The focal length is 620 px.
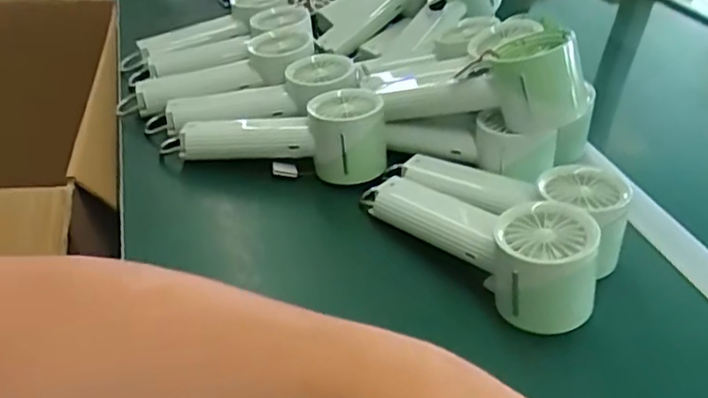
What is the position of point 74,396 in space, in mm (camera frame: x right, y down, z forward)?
(-126, 89, 278)

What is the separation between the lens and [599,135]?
1225mm

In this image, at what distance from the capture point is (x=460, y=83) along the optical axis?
1.602ft

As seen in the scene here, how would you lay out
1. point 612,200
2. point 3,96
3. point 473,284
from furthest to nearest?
point 3,96 > point 473,284 > point 612,200

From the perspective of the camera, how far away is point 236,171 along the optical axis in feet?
1.750

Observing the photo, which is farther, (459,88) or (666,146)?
(666,146)

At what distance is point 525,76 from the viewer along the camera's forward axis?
1.457 ft

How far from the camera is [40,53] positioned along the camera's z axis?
0.977 metres

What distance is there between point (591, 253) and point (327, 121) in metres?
0.228

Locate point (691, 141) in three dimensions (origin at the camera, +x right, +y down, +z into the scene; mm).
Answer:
(574, -97, 1047)

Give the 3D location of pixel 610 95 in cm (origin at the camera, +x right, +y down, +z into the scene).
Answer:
(48.2, -19.5, 115.8)

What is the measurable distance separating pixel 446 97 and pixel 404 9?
24.4cm

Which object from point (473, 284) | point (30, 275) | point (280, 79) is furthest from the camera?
point (280, 79)

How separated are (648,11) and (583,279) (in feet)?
2.919

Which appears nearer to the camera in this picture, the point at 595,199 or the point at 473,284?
the point at 595,199

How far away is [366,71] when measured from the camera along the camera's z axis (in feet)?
1.961

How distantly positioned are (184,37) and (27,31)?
433 mm

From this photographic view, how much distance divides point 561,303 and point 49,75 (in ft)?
3.026

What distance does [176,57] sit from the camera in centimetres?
68.7

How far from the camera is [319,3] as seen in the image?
2.563 ft

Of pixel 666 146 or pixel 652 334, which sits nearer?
pixel 652 334

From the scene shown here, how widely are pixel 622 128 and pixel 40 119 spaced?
1.051 m

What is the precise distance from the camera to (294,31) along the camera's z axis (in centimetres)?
61.0
